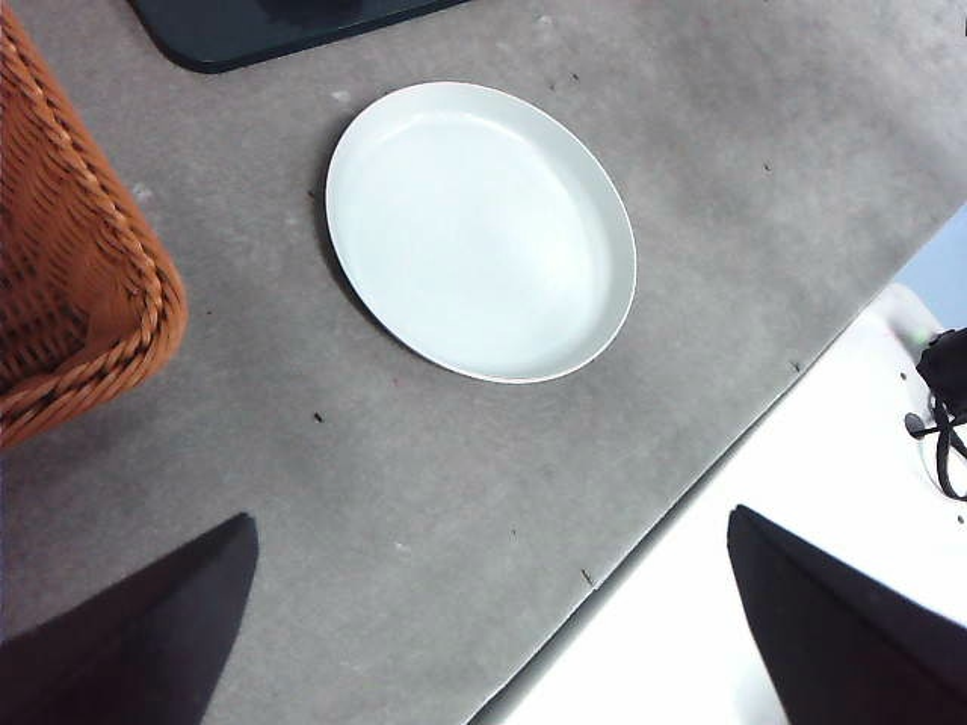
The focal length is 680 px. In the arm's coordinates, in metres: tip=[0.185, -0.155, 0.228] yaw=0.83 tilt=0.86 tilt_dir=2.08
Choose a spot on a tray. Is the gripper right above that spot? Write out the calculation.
Tray: at (228, 30)
Spot straight below the gripper: (336, 626)
Error right in the image ≈ -0.089 m
Error up in the image ≈ 0.298 m
Image right, in the arm's axes = (cos(yaw), sin(yaw)) = (cos(0.83), sin(0.83)) = (0.675, 0.738)
Image up, in the arm's axes = (-sin(yaw), cos(yaw)) = (-0.738, 0.675)
Move = error right × image right + error up × image up = -0.089 × (0.675, 0.738) + 0.298 × (-0.738, 0.675) = (-0.280, 0.135) m
Target = tip + move = (0.185, -0.155) + (-0.280, 0.135) = (-0.095, -0.020) m
Distance to move = √((-0.280)² + 0.135²) = 0.311 m
Lined up (within 0.02 m)? 0.311 ≥ 0.02, so no
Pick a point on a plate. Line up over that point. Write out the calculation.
Plate: at (479, 227)
Spot straight below the gripper: (336, 626)
Error right in the image ≈ 0.060 m
Error up in the image ≈ 0.217 m
Image right, in the arm's axes = (cos(yaw), sin(yaw)) = (cos(0.83), sin(0.83)) = (0.675, 0.738)
Image up, in the arm's axes = (-sin(yaw), cos(yaw)) = (-0.738, 0.675)
Move = error right × image right + error up × image up = 0.060 × (0.675, 0.738) + 0.217 × (-0.738, 0.675) = (-0.120, 0.191) m
Target = tip + move = (0.185, -0.155) + (-0.120, 0.191) = (0.065, 0.036) m
Distance to move = √((-0.120)² + 0.191²) = 0.226 m
Lined up before moving (within 0.02 m)? 0.226 ≥ 0.02, so no
